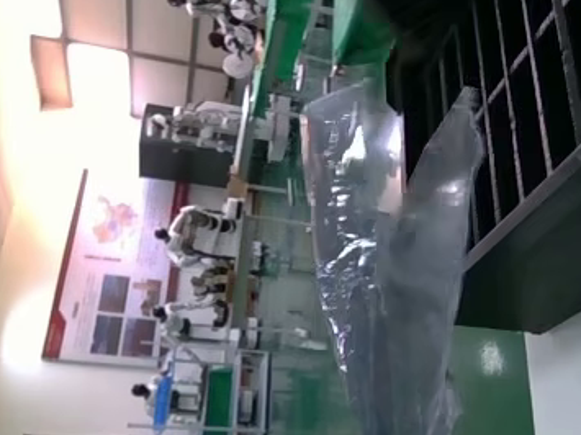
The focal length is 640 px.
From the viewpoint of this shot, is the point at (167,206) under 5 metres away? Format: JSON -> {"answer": false}
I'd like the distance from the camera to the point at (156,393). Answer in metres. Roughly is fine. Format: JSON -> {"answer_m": 6.4}
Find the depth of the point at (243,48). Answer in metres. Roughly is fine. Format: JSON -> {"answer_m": 6.2}
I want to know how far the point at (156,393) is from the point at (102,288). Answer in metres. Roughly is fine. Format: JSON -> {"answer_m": 2.0}
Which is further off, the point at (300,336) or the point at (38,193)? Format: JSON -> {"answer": "point at (38,193)"}
